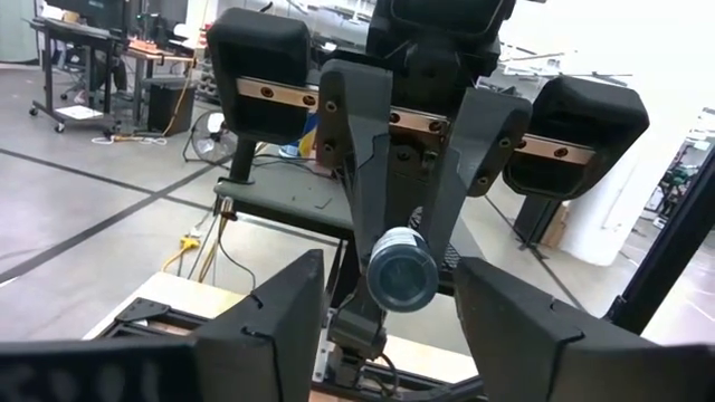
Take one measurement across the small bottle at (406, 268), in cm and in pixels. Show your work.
Physical span: about 1.8 cm
Opposite edges: (368, 286), (431, 257)
Apparent span = sqrt((431 - 368)^2 + (286 - 257)^2) = 69 px
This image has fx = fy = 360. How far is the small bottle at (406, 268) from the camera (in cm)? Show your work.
Distance = focal length * physical span / apparent span = 360 * 1.8 / 69 = 9.4 cm
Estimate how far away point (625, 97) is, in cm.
14.4
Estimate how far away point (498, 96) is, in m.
0.144
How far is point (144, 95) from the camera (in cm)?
371.2
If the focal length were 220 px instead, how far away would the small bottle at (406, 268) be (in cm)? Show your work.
Distance = focal length * physical span / apparent span = 220 * 1.8 / 69 = 5.7 cm
